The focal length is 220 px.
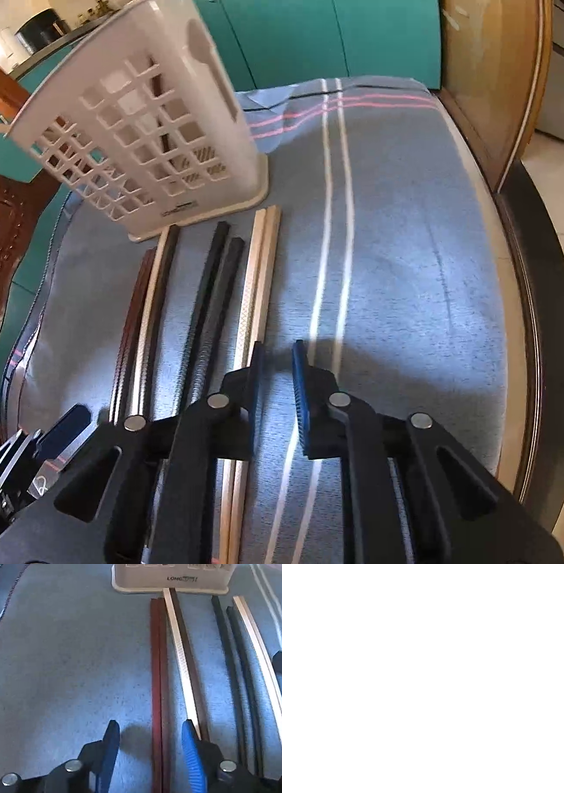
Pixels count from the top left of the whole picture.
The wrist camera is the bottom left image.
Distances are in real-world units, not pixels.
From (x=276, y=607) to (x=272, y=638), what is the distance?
0.057m

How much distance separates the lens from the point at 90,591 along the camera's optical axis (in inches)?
7.88

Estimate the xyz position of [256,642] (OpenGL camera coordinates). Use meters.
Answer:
(0.110, 0.034, -0.182)

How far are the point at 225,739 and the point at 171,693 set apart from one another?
1.97 inches

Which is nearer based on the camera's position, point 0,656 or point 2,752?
point 2,752

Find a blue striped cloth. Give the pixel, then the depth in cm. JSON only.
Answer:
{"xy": [53, 665], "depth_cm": 15.3}

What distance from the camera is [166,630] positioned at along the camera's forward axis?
7.19 inches

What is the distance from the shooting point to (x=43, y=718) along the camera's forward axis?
13.1 cm

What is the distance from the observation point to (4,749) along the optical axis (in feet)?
0.369

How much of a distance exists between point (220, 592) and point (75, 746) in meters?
0.214

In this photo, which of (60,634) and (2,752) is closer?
(2,752)

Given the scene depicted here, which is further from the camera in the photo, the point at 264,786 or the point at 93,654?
the point at 93,654

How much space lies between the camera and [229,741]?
13.3 cm

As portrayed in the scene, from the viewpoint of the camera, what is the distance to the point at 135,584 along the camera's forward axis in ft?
0.678

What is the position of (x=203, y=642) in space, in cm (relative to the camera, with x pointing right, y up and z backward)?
(5.4, 3.1, -17.8)

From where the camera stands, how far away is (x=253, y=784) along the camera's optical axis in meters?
0.064

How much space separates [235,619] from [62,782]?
20.2 cm

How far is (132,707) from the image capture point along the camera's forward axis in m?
0.143
